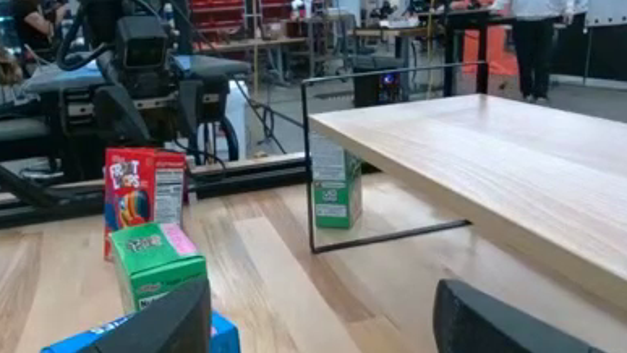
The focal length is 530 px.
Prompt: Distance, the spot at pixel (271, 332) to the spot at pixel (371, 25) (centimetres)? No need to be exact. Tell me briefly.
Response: Estimated: 385cm.

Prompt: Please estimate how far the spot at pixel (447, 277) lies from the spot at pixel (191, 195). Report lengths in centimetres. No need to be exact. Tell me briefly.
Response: Around 36cm, point to point.

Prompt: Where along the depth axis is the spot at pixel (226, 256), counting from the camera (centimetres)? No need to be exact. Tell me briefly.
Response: 52cm or so.

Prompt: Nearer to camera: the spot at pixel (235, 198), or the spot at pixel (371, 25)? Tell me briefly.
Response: The spot at pixel (235, 198), by the look of it.

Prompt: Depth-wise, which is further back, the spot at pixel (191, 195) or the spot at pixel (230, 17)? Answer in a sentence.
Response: I think the spot at pixel (230, 17).

